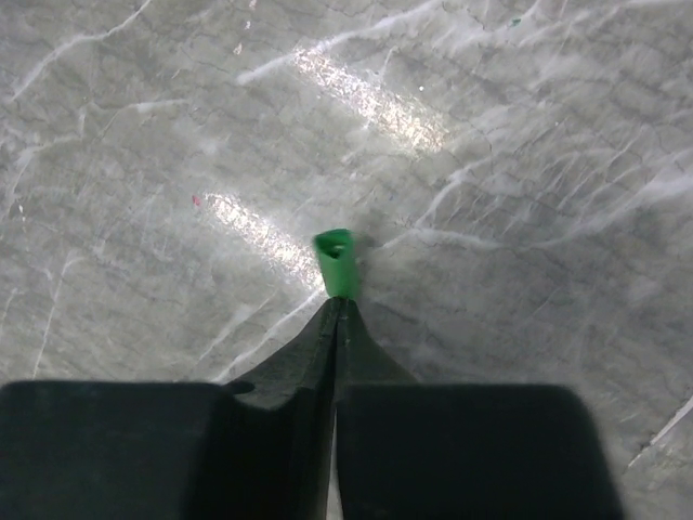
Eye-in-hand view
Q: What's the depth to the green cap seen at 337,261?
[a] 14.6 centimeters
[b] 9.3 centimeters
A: [a]
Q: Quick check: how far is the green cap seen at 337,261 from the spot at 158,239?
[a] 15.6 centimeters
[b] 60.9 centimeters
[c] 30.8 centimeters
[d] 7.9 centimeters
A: [d]
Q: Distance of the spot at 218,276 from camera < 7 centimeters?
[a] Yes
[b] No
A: [b]
